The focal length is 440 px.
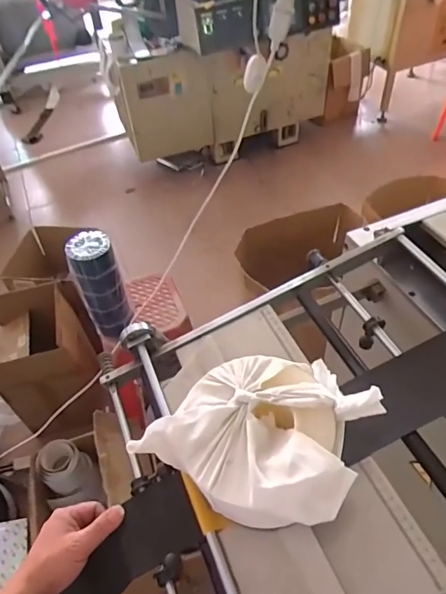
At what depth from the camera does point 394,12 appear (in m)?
2.390

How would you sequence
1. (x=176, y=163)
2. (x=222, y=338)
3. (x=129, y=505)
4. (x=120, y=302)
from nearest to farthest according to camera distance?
1. (x=129, y=505)
2. (x=222, y=338)
3. (x=120, y=302)
4. (x=176, y=163)

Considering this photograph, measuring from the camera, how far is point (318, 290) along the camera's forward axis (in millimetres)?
632

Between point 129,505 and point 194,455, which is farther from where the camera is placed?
point 129,505

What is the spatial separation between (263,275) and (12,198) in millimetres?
1562

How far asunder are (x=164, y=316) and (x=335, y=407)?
0.953 m

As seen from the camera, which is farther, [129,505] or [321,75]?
[321,75]

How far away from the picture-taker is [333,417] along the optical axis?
41.0 centimetres

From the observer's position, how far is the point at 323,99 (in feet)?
8.438

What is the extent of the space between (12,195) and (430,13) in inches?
93.31

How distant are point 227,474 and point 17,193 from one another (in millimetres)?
2311

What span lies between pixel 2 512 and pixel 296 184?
214.4 cm

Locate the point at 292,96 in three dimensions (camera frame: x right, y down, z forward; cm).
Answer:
(36.7, -106.3, 238.9)

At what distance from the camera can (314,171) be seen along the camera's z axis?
2612mm

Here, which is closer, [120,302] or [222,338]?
[222,338]

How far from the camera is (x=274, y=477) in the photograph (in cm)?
37.7

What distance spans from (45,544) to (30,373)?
3.233 ft

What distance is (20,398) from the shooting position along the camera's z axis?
145.9cm

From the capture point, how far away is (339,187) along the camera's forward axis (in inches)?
102.31

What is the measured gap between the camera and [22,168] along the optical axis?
2.454 meters

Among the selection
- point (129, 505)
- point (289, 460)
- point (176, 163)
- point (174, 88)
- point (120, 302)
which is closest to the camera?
point (289, 460)

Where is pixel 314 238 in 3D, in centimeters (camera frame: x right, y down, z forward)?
(29.7, -18.6, 144.2)

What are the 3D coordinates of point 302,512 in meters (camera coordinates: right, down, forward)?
(0.070, 0.190, 0.382)
